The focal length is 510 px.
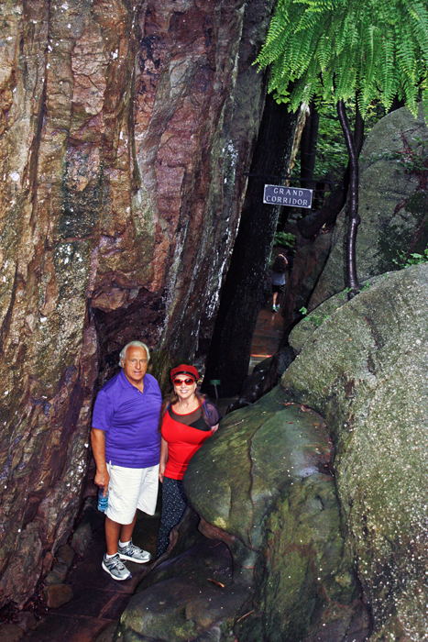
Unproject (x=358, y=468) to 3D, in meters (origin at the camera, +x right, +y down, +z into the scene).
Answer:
(0.95, 0.96, 3.32)

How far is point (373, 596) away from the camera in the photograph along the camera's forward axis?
9.44 feet

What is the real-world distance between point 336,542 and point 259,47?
23.0 feet

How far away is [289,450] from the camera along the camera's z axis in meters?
3.75

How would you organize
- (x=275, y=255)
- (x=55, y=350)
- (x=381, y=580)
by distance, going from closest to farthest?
(x=381, y=580) → (x=55, y=350) → (x=275, y=255)

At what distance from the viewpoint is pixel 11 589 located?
14.3 ft

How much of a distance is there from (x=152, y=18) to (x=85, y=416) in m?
3.79

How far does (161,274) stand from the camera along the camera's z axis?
5.46 metres

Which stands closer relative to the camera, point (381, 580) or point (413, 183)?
point (381, 580)

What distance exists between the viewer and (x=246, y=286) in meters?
8.82

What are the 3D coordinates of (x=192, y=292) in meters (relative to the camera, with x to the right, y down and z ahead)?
(-0.29, -0.39, 6.93)

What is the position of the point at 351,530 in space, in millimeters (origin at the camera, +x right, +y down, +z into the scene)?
(853, 1300, 3156)

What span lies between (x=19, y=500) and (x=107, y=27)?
3.90m

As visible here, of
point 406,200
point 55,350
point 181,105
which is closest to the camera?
point 55,350

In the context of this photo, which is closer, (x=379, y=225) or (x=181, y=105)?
(x=181, y=105)

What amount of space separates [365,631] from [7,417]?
2.89m

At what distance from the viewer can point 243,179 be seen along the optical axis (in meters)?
7.82

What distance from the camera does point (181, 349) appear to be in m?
7.07

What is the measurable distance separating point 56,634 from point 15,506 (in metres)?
1.07

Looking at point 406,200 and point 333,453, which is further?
point 406,200

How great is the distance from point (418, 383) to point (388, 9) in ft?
8.97

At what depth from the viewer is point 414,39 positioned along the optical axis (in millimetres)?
3830

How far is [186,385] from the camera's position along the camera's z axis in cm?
414
